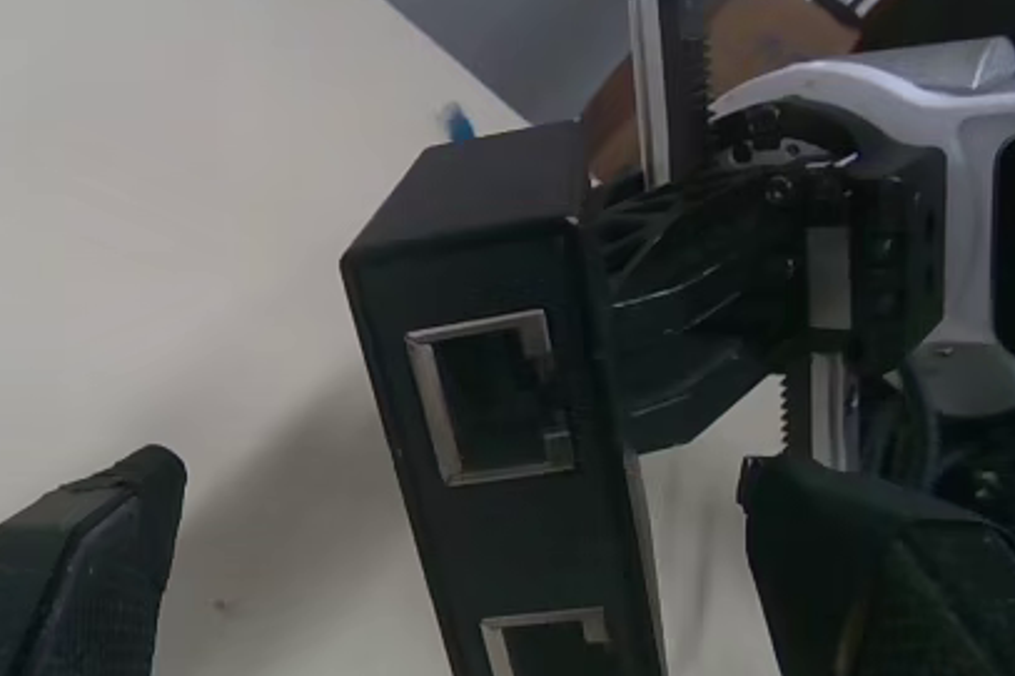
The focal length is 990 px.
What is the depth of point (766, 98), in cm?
17.1
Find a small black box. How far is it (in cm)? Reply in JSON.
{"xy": [475, 285], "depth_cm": 9.0}
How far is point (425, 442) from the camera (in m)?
0.098
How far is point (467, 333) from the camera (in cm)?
9.1
